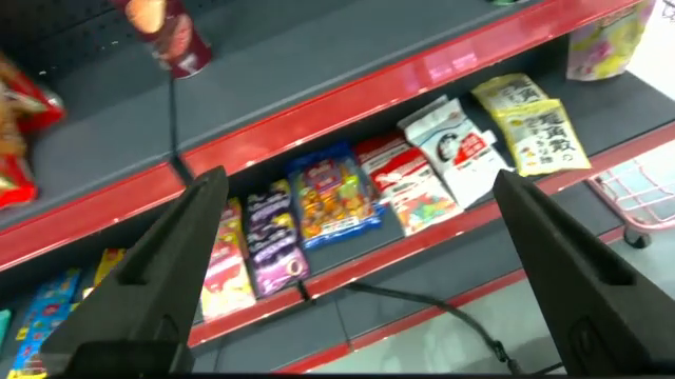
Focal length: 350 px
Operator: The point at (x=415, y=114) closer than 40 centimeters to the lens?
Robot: No.
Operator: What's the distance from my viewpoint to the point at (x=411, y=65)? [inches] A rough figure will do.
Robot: Depth: 14 inches.
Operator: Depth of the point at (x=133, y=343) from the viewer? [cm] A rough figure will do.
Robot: Close to 6 centimeters.
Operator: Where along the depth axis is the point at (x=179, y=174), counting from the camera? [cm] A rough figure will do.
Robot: Around 37 centimeters.
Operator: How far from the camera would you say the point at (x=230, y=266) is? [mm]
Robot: 725 millimeters or so.
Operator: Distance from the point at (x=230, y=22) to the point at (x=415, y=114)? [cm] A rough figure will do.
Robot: About 48 centimeters.
